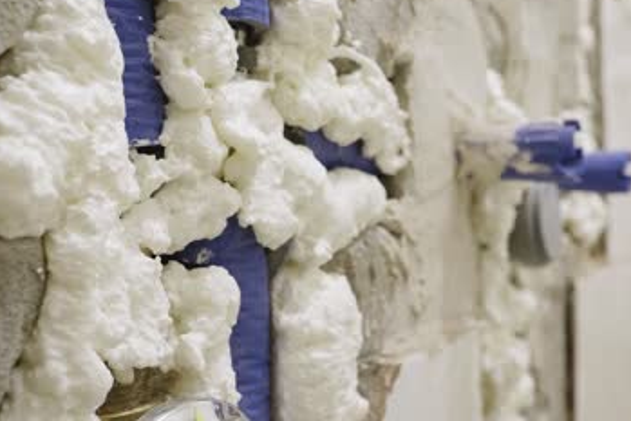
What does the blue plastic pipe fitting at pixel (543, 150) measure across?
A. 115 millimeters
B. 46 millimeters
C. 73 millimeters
B.
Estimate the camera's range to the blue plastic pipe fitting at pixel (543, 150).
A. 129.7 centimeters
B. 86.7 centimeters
B.
